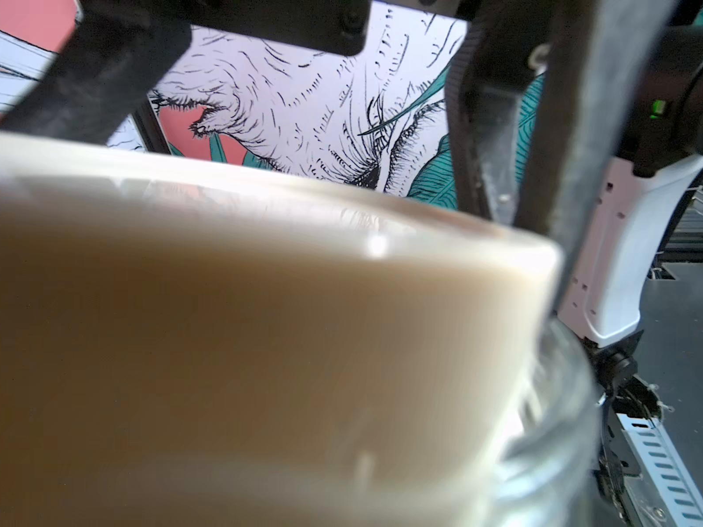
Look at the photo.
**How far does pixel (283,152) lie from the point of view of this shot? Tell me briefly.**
Pixel (283,152) sits 62.7 centimeters from the camera.

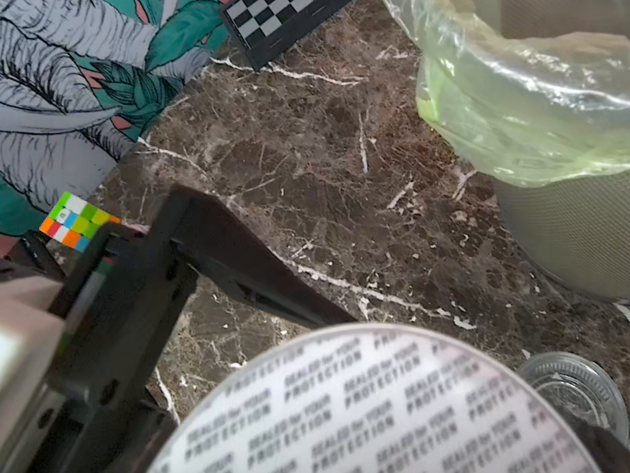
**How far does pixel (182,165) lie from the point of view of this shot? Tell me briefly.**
Pixel (182,165) sits 66.0 centimeters from the camera.

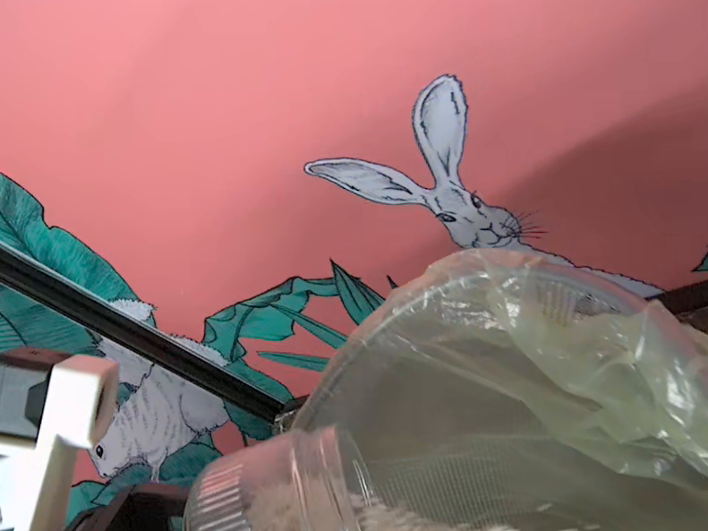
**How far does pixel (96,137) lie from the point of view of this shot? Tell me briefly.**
Pixel (96,137) sits 57.4 centimeters from the camera.

